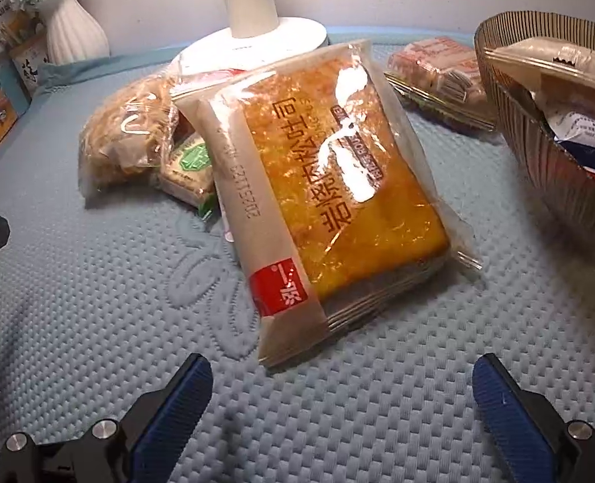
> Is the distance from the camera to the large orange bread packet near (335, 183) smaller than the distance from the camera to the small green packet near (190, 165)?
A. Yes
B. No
A
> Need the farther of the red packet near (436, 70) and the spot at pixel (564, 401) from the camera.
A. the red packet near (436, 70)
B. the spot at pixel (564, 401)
A
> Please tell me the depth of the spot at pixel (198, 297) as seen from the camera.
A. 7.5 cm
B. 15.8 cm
B
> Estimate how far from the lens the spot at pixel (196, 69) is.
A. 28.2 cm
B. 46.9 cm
A
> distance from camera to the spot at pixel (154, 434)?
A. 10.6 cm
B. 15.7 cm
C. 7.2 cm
C
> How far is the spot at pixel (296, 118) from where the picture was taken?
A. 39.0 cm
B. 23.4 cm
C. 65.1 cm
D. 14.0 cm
D
